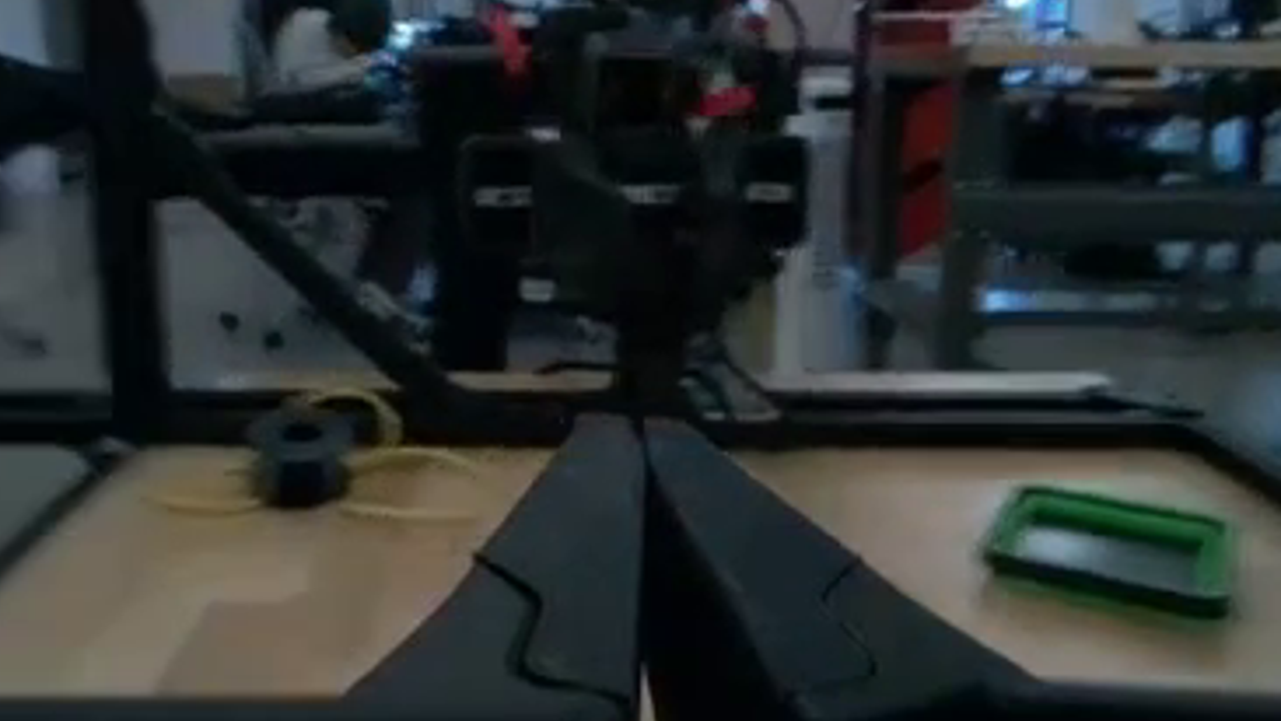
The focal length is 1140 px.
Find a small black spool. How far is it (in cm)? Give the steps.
Location: (299, 439)
Edge pixels: (257, 458), (344, 458)
Apparent size = 344 - 257 = 87 px
Actual size ≈ 5.2 cm
Distance from the camera = focal length · actual size / apparent size = 1140 · 5.2 / 87 = 68.1 cm
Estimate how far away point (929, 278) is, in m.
2.98
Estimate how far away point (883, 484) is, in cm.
71.2
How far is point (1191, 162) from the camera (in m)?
2.84
